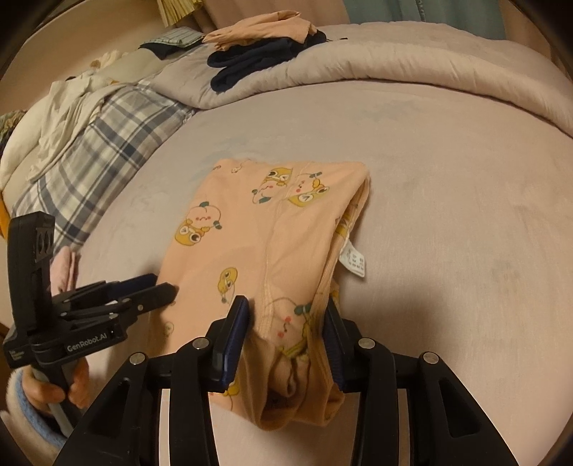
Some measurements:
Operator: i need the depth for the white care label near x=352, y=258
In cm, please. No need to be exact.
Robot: 13 cm
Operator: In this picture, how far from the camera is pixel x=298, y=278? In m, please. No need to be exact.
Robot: 0.11 m
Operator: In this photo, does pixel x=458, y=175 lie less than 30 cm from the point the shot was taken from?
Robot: Yep
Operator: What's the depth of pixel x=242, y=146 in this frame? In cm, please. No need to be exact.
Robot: 31 cm
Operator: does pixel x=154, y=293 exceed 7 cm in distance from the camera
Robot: Yep
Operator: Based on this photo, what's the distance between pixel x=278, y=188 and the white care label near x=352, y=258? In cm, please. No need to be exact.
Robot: 9 cm
